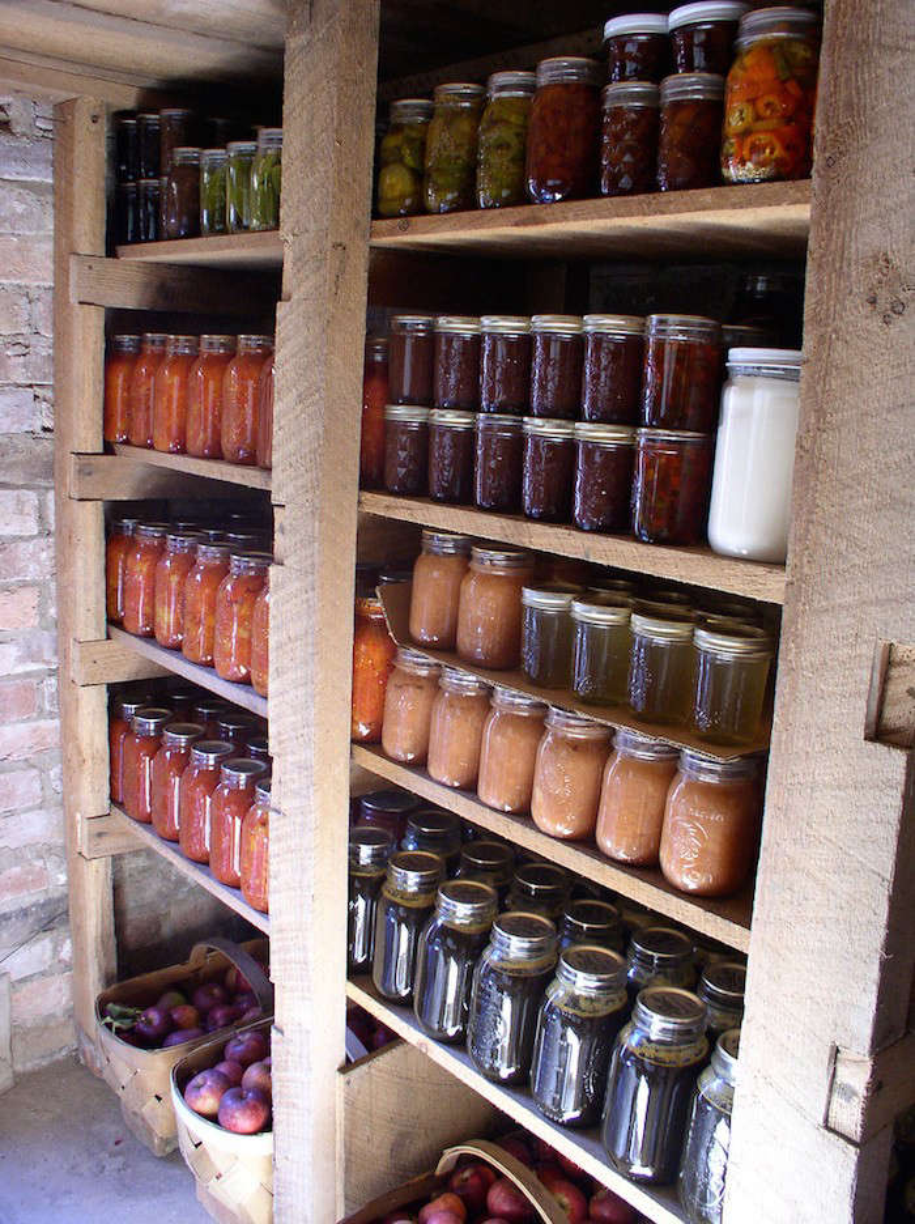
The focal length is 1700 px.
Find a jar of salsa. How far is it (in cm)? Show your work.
Location: (370, 670)
Endpoints: (367, 743), (373, 595)
Span in pixels = √((373 − 367)² + (743 − 595)²) = 148 px
Real span ≈ 17.5 cm
Depth = focal length × real span / span in pixels = 1700 × 17.5 / 148 = 201.0 cm
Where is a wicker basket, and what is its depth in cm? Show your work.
Location: (158, 1063)
Endpoints: (122, 1113), (224, 940)
Span in pixels = √((224 − 122)² + (1113 − 940)²) = 201 px
Real span ≈ 29.1 cm
Depth = focal length × real span / span in pixels = 1700 × 29.1 / 201 = 246.1 cm
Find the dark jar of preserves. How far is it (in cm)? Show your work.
Location: (578, 1035)
Endpoints: (561, 1123), (596, 946)
Span in pixels = √((596 − 561)² + (1123 − 946)²) = 180 px
Real span ≈ 18.9 cm
Depth = focal length × real span / span in pixels = 1700 × 18.9 / 180 = 178.5 cm
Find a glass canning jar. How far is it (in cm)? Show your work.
Location: (654, 1083)
Endpoints: (635, 1180), (672, 989)
Span in pixels = √((672 − 635)² + (1180 − 989)²) = 195 px
Real span ≈ 19.5 cm
Depth = focal length × real span / span in pixels = 1700 × 19.5 / 195 = 170.0 cm
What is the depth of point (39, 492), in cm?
251.6
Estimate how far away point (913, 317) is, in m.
1.391
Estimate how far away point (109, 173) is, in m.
2.439
